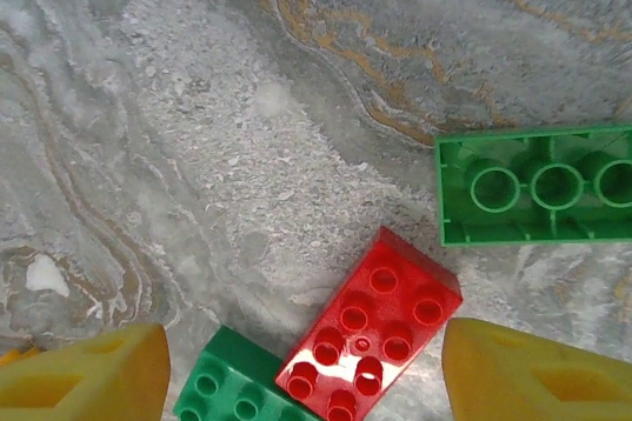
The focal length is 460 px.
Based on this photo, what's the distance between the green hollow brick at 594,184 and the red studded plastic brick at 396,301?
2.6 inches.
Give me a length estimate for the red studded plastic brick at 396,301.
2.6 inches.
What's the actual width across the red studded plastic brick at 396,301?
1.2 inches.
